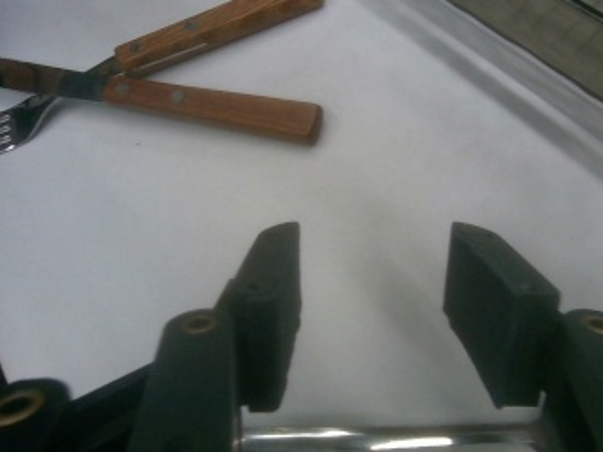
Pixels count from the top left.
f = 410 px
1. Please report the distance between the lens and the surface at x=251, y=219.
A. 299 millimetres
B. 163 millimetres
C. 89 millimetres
B. 163 millimetres
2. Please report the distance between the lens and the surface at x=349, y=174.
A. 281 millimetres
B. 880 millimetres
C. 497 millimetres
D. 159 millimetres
D. 159 millimetres
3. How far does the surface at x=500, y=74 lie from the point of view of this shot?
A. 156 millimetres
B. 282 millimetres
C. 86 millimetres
A. 156 millimetres
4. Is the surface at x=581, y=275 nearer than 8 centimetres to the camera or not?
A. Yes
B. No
B. No
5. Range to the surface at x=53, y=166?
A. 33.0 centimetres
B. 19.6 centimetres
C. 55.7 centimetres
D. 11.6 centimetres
B. 19.6 centimetres
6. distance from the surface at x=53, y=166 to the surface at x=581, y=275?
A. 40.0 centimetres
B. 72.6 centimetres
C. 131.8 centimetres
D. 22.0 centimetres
D. 22.0 centimetres
